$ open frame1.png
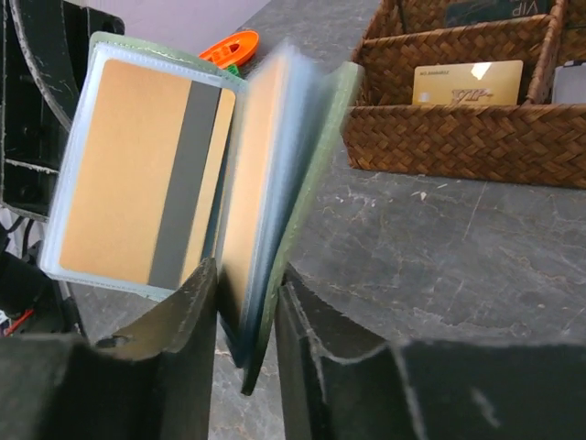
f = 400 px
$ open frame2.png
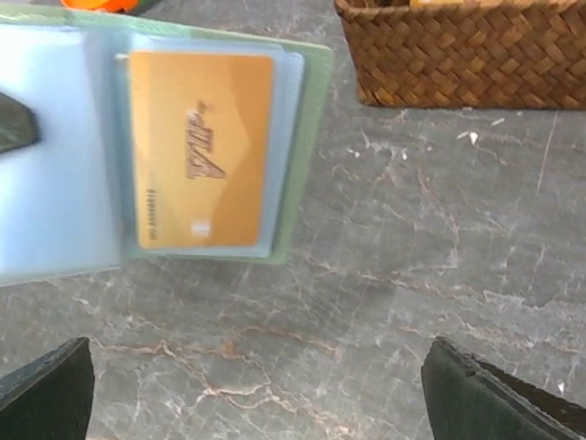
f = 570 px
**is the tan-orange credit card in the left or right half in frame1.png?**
right

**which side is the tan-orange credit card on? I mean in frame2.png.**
left

